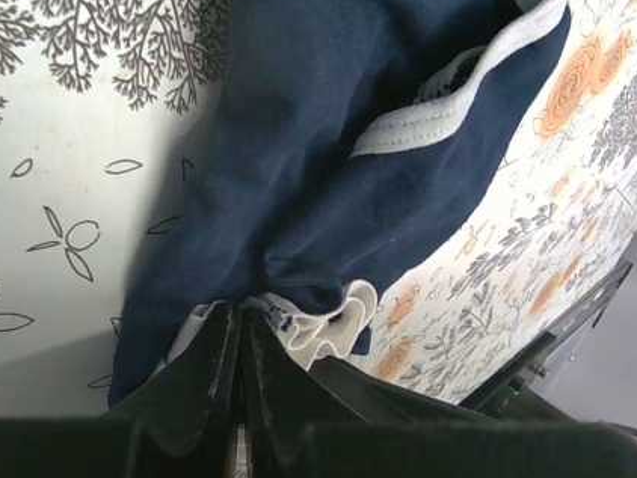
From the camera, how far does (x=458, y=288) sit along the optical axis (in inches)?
11.45

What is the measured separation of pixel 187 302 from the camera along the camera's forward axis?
127 mm

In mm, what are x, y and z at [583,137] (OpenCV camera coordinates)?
(134, -51, 319)

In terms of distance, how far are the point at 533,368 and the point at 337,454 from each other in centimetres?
54.3

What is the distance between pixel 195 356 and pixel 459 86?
0.079m

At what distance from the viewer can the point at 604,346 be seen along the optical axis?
2.409 feet

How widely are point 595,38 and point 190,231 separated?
0.212m

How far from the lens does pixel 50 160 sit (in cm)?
9.3

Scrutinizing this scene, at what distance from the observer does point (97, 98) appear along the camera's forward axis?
0.094 m

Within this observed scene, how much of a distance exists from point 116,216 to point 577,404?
2.594 ft

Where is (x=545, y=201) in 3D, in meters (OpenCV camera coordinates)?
(0.118, -0.020, 0.327)

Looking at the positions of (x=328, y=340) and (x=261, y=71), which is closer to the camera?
(x=261, y=71)

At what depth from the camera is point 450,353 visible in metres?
0.341

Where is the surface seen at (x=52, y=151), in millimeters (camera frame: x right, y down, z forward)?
(-43, -14, 92)

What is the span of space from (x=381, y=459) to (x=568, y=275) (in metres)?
0.488

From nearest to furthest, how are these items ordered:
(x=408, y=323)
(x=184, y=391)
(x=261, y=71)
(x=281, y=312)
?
(x=184, y=391) < (x=261, y=71) < (x=281, y=312) < (x=408, y=323)

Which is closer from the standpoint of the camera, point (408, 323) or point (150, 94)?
point (150, 94)

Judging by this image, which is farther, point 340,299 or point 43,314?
point 340,299

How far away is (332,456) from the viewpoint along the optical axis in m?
0.033

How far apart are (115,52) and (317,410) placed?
0.064 metres

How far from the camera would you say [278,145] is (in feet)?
0.377

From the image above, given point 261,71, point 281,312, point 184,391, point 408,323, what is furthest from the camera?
point 408,323

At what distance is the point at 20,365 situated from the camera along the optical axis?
0.357 ft
